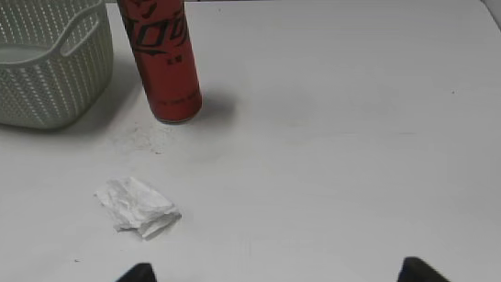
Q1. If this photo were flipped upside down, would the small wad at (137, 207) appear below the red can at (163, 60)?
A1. No

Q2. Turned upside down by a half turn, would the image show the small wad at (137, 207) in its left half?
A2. No

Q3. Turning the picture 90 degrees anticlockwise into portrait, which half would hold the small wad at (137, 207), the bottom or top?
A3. Bottom

